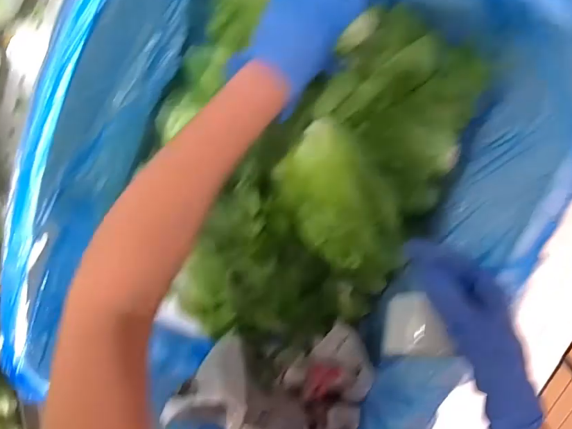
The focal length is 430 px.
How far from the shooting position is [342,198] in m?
0.428

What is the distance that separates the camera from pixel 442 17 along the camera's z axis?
42.2 cm

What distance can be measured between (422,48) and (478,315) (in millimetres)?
307

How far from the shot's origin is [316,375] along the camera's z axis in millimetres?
491

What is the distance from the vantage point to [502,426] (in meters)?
0.261

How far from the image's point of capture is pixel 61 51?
0.965 feet

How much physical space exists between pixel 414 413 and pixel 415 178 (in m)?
0.264

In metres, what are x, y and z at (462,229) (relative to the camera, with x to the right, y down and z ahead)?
(0.180, 0.017, 0.411)

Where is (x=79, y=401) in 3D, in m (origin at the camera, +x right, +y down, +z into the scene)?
(-0.118, 0.100, 0.197)

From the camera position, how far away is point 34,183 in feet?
1.091

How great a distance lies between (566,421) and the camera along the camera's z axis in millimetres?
1015

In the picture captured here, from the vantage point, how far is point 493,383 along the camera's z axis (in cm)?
26.5

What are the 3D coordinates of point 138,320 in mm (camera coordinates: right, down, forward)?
(-93, 64, 245)

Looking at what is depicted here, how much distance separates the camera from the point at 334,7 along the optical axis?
353mm
